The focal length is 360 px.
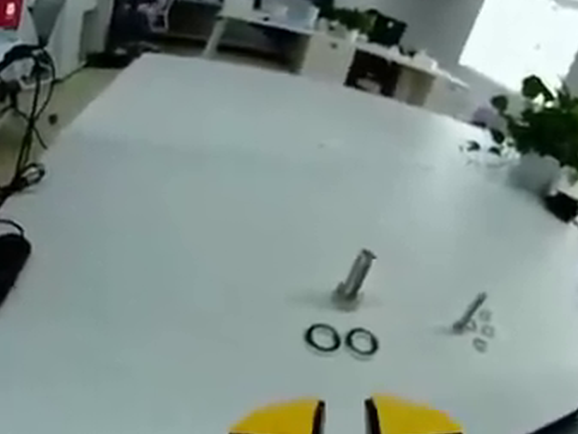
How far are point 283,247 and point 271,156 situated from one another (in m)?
0.239

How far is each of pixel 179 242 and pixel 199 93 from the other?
21.48 inches

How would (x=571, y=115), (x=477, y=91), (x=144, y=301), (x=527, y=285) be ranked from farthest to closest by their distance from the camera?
(x=477, y=91) > (x=571, y=115) > (x=527, y=285) > (x=144, y=301)

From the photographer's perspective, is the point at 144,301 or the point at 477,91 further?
the point at 477,91

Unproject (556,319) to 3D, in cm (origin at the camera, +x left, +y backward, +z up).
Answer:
(-41.1, -43.4, -15.7)

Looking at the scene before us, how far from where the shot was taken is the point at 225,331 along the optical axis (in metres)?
0.323

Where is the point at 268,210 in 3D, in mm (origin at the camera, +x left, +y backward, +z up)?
(28, -495, 9)

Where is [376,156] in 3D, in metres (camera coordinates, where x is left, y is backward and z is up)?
(-0.185, -0.757, 0.130)

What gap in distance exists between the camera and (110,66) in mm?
3357

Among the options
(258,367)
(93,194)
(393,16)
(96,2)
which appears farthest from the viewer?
(393,16)

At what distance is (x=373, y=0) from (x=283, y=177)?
539.4cm

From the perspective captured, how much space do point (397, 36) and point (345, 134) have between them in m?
3.350

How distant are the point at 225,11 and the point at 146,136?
2552 mm

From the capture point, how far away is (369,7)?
4.779 m

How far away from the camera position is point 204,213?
0.460 metres

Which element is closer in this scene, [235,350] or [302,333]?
[235,350]

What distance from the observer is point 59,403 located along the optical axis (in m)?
0.220

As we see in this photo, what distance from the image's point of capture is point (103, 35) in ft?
10.495

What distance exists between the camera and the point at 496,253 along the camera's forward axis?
55.5cm

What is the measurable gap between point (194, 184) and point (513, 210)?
2.321ft

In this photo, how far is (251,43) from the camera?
4.924 meters

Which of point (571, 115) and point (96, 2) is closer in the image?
point (571, 115)

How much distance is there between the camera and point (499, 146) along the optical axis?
901 millimetres
